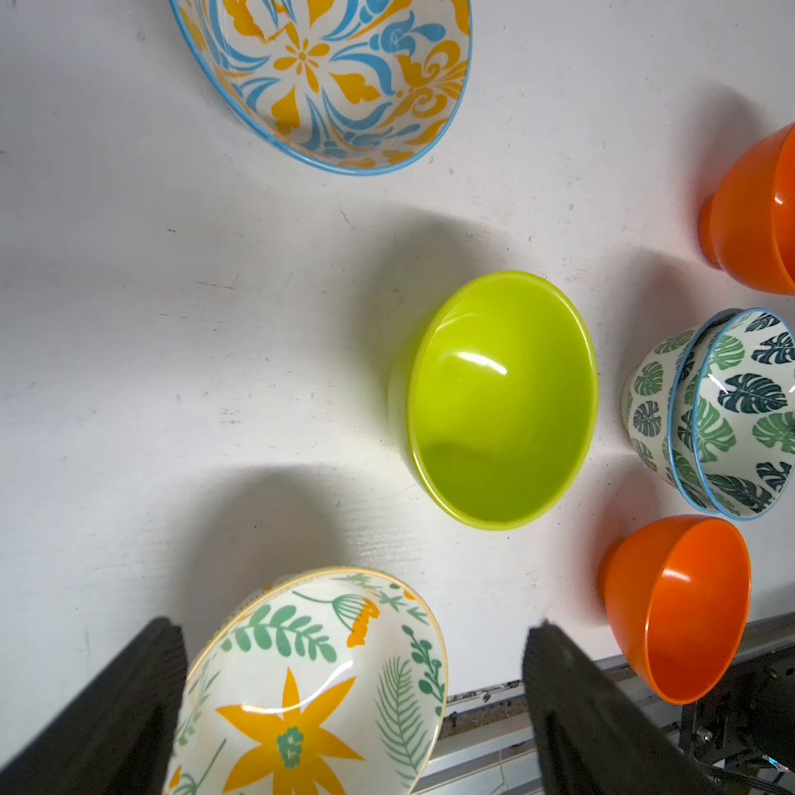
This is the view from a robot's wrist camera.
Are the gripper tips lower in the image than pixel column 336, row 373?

Yes

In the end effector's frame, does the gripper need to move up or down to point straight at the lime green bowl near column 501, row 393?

Down

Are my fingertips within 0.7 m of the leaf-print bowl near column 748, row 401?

Yes

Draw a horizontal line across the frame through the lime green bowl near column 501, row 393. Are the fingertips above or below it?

Below

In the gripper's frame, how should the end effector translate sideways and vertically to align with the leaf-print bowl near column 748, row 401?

Right: 0.269 m; down: 0.058 m

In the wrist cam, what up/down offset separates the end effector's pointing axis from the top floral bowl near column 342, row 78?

Up: 0.116 m

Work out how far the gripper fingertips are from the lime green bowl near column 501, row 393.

0.180 m

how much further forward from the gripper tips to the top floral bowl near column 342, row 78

0.191 m

